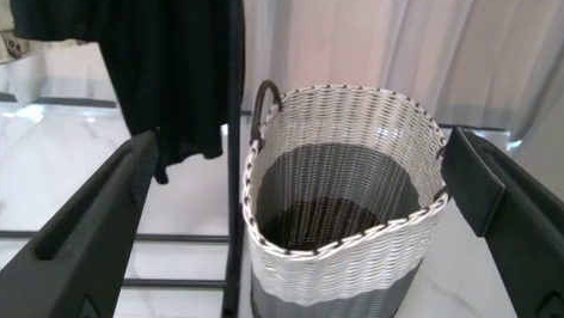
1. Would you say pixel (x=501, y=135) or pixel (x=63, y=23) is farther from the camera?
pixel (x=501, y=135)
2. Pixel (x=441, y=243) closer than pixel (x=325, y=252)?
No.
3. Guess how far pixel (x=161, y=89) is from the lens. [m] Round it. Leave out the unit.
0.62
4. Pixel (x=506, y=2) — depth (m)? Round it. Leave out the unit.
1.32
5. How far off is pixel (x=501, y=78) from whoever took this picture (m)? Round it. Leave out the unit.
1.47
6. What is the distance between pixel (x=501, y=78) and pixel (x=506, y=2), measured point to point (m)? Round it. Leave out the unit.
0.28
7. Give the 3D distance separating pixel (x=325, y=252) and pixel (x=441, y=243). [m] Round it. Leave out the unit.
0.71
